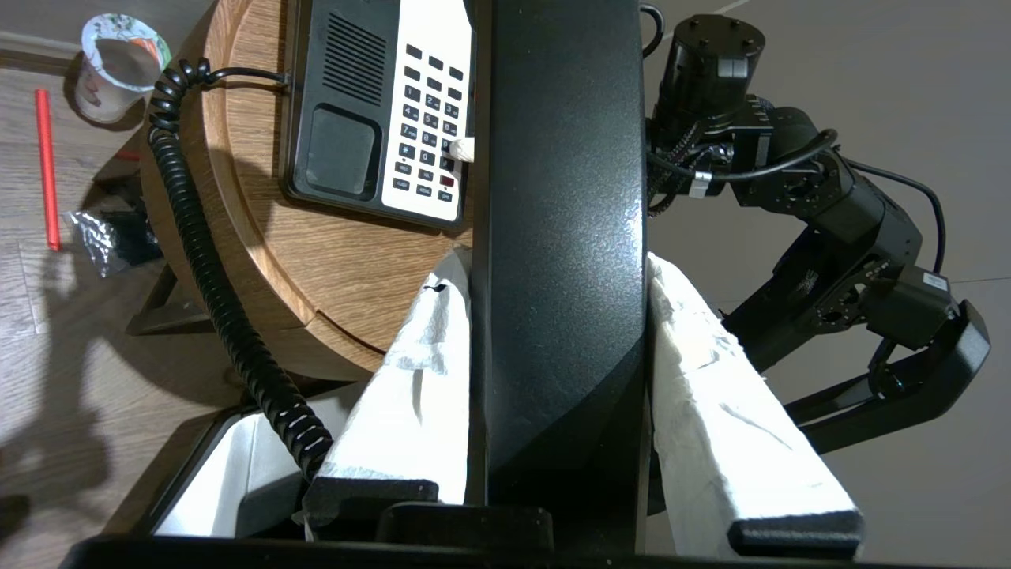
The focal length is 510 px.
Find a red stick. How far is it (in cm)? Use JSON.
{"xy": [48, 166], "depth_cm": 72.3}
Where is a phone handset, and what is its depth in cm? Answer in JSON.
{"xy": [561, 158], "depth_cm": 9.7}
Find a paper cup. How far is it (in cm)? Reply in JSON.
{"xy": [122, 63], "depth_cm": 65.3}
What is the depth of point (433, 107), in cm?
41.8
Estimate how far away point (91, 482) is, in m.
0.723
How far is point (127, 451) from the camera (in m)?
0.760
